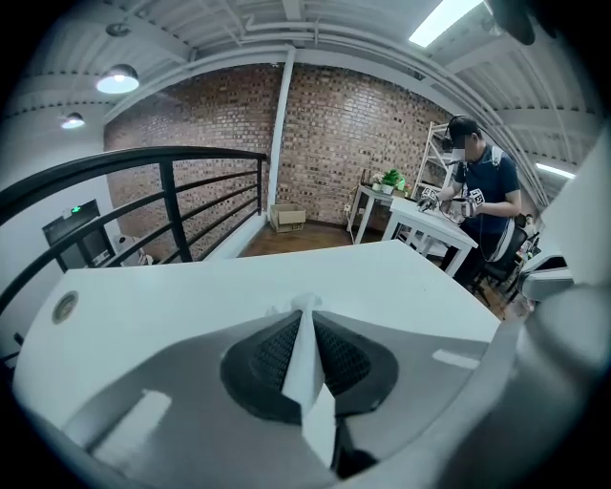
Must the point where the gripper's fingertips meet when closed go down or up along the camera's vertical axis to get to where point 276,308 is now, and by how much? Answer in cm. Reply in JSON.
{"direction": "down", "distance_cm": 2.2}

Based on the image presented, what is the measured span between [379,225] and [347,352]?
2.459 metres

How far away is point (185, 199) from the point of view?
215.3 cm

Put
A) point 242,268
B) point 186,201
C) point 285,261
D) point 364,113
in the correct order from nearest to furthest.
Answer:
point 242,268 → point 285,261 → point 364,113 → point 186,201

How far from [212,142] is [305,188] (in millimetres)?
1618

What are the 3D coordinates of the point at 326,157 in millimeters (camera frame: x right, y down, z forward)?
(309, -1147, 1785)

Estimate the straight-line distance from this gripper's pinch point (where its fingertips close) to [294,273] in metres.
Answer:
0.096

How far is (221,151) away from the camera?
88.2 cm

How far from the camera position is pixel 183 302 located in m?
0.130

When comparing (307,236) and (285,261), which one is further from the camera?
(307,236)

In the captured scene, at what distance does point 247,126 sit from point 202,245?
2221mm

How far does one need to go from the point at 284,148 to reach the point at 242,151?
78.3 centimetres

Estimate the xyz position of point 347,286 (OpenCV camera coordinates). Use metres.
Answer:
(0.062, 0.064, 0.194)

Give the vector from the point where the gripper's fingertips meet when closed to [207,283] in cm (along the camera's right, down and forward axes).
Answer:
(-13.1, 0.1, 5.2)

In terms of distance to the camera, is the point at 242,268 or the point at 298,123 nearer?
the point at 242,268

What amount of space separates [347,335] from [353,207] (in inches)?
85.76

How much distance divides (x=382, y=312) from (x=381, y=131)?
2298 millimetres

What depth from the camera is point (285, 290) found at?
174 mm

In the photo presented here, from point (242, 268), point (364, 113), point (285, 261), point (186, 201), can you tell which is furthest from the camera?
point (186, 201)

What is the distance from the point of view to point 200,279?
16.4 cm

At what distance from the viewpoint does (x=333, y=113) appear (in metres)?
1.482

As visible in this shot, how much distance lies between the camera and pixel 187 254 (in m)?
0.765

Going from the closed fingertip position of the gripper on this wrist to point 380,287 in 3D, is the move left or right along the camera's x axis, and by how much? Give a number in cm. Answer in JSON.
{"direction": "right", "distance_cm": 10.9}

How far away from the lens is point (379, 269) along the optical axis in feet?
0.777

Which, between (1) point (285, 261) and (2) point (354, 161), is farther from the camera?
(2) point (354, 161)

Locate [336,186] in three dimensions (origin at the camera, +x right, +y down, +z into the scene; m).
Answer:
(0.478, -0.787, 1.973)

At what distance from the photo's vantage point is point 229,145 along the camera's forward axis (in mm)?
1740
